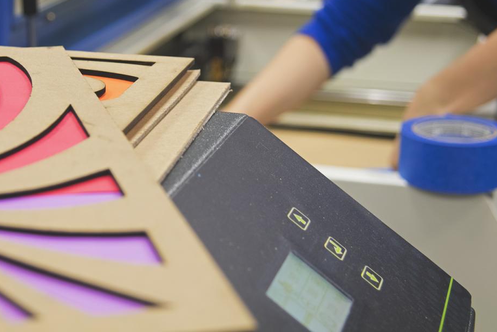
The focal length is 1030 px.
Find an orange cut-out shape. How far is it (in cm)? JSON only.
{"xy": [112, 86], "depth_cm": 71.3}
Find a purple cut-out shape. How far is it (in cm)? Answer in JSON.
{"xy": [86, 246], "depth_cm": 53.0}
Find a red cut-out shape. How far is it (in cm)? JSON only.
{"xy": [27, 153], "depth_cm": 60.1}
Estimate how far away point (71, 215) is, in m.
0.55
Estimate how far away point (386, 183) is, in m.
0.99
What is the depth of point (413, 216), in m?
0.99
